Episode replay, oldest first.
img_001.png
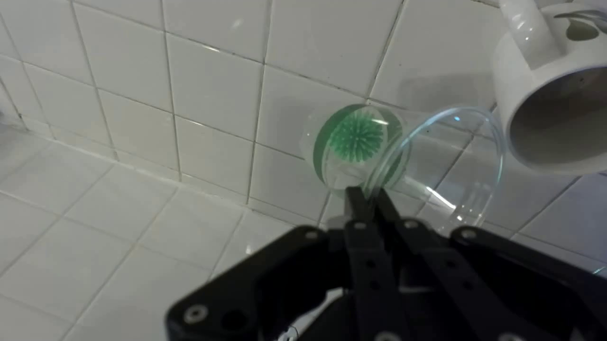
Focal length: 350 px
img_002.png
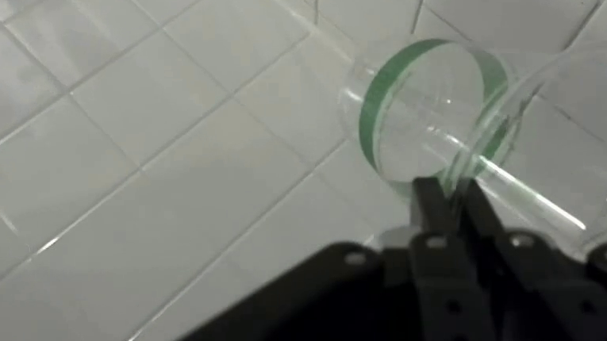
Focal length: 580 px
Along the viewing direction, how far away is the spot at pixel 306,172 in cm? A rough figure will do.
About 55 centimetres.

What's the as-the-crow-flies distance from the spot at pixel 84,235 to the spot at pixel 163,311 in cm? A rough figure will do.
About 10 centimetres.

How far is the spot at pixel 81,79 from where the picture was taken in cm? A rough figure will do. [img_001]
About 46 centimetres.

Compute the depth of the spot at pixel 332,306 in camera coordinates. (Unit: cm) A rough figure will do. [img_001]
About 9 centimetres.

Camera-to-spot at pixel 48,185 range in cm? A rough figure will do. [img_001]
About 53 centimetres.

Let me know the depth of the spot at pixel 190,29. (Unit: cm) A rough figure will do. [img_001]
About 36 centimetres.

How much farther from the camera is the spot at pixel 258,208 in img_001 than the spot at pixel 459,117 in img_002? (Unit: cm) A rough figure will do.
35 centimetres.

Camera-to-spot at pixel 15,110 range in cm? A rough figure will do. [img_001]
About 55 centimetres.

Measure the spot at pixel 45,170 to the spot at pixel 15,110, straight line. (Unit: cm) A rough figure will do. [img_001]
About 11 centimetres.

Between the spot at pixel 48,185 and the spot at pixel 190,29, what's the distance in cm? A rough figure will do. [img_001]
About 36 centimetres.

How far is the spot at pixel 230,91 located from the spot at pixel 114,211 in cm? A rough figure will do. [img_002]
About 16 centimetres.

